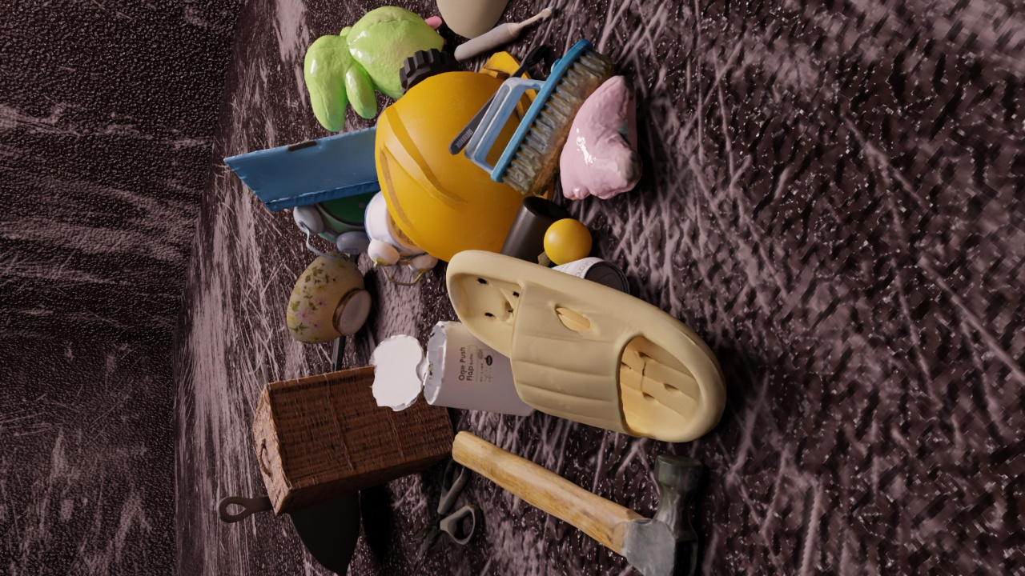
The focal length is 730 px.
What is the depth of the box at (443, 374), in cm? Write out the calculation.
Edges: (376, 401), (533, 408)
Real span across the view ≈ 14.3 cm
Span in pixels = √((533 − 376)² + (408 − 401)²) = 157 px
Depth = focal length × real span ÷ span in pixels = 730 × 14.3 ÷ 157 = 66.5 cm
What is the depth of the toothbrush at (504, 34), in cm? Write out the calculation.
Edges: (453, 54), (553, 13)
Real span across the view ≈ 11.3 cm
Span in pixels = √((553 − 453)² + (54 − 13)²) = 108 px
Depth = focal length × real span ÷ span in pixels = 730 × 11.3 ÷ 108 = 76.4 cm
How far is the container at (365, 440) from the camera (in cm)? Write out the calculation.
Edges: (259, 469), (448, 411)
Real span across the view ≈ 21.5 cm
Span in pixels = √((448 − 259)² + (469 − 411)²) = 198 px
Depth = focal length × real span ÷ span in pixels = 730 × 21.5 ÷ 198 = 79.3 cm
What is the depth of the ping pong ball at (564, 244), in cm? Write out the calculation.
Edges: (543, 241), (592, 241)
Real span across the view ≈ 4.1 cm
Span in pixels = 592 − 543 = 49 px
Depth = focal length × real span ÷ span in pixels = 730 × 4.1 ÷ 49 = 61.1 cm
